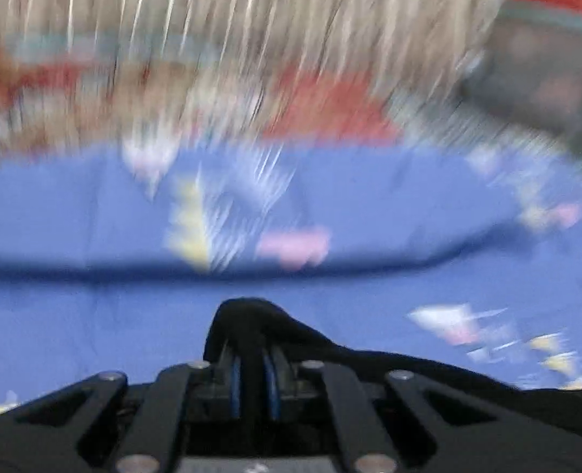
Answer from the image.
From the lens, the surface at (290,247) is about 19.3in away.
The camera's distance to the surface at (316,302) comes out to 18.4in.
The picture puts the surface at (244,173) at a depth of 20.9in.
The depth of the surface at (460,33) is 48.0in.
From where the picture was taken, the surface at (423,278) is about 21.0in away.
